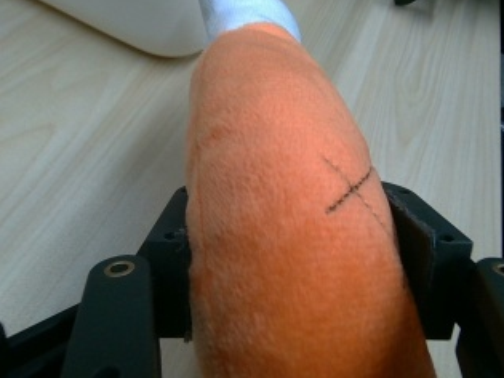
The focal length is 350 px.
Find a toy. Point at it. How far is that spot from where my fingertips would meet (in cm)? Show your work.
Where the fingertips would meet: at (290, 209), depth ~ 11.4 cm
Toy: at (282, 234), depth ~ 6.8 cm
Forward = object depth - fingertip depth = 6.8 - 11.4 = -4.6 cm
Right of the fingertips ~ -0.5 cm
Down from the fingertips ~ 0.2 cm
Distance = sqrt(forward**2 + right**2 + down**2) = sqrt((-4.6)**2 + (-0.5)**2 + 0.2**2) = 4.6 cm
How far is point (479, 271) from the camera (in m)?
0.07
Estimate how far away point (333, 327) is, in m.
0.06
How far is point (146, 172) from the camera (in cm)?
16.2
